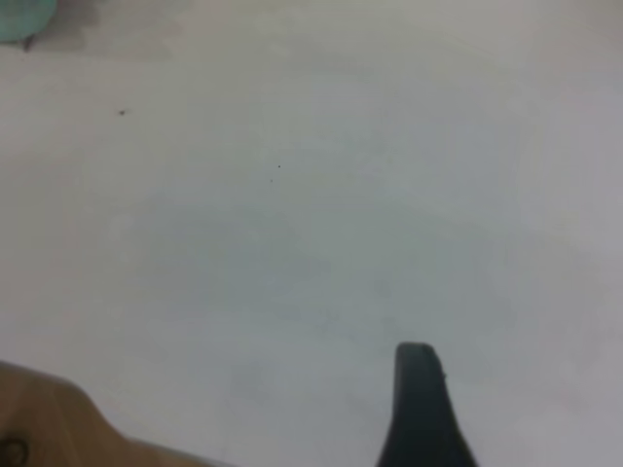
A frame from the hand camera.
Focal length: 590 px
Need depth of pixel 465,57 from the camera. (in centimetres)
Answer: That's 61.8 cm.
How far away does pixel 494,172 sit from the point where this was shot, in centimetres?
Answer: Somewhere near 54.2 cm.
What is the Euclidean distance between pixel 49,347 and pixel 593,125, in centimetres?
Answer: Best guess: 52.2 cm.
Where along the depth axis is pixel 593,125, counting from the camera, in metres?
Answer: The camera is 0.577 m from pixel 593,125.
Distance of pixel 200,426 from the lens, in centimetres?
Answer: Pixel 200,426 sits about 41.6 cm away.
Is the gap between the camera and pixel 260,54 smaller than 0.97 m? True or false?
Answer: True.
